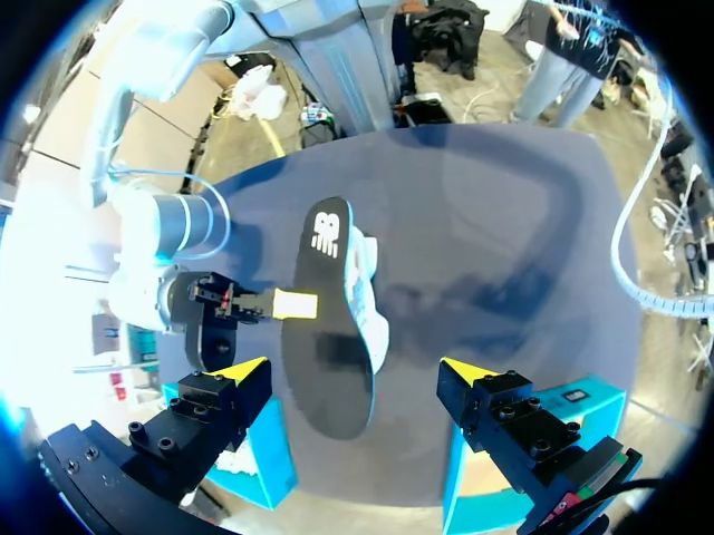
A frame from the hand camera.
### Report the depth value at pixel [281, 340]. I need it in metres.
~0.220 metres

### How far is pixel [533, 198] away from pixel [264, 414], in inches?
~30.5 inches

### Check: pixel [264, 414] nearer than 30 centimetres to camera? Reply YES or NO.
NO

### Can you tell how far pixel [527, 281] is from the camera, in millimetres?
~385 millimetres

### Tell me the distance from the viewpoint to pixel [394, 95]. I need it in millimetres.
~746 millimetres

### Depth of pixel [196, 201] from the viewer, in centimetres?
~33.5 centimetres

